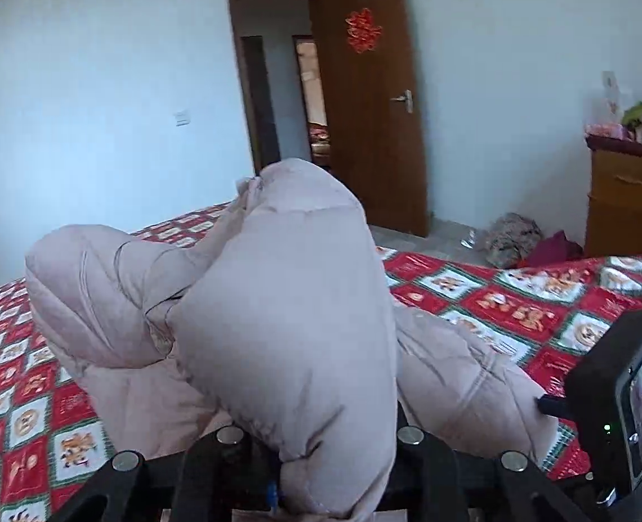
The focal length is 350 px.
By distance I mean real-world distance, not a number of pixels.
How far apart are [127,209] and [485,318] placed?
2.042 m

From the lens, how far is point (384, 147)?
233.4 centimetres

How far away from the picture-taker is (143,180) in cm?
189.1

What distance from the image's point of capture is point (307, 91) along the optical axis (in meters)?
4.099

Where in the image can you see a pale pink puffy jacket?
(268,319)

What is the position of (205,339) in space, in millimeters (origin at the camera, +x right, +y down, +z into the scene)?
(-27, 18, 77)

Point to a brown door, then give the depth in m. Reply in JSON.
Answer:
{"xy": [369, 99], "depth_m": 2.265}

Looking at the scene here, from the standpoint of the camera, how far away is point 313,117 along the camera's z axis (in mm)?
4245

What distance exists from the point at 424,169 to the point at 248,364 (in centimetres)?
223.6

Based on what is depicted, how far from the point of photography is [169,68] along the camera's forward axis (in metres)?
1.791

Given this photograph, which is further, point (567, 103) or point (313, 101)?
point (313, 101)

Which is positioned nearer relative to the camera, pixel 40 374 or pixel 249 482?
pixel 249 482

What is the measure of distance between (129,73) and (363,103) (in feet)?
5.264

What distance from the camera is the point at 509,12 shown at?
1.270m

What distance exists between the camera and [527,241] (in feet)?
5.215

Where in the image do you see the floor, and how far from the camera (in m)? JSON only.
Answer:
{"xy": [446, 239], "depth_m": 2.183}

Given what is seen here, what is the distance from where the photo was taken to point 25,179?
1.418 metres

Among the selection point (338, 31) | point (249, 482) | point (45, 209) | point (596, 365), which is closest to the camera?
point (249, 482)

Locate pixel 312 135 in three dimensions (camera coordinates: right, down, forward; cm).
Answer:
(-11.0, -163.1, 433.4)

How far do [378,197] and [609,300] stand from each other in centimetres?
226.3
